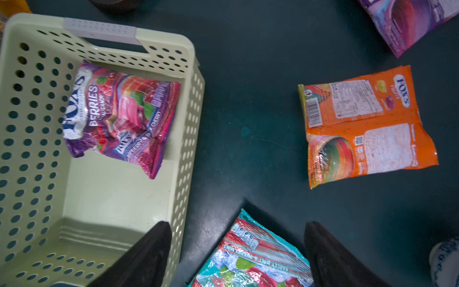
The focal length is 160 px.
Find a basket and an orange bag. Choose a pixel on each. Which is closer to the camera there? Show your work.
Basket: at (80, 207), depth ≈ 24.8 cm
Orange bag: at (367, 135), depth ≈ 22.1 cm
Comparison: 22.1 < 24.8
Answer: orange bag
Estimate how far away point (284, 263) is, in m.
0.22
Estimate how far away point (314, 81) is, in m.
0.25
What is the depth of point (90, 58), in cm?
23.3
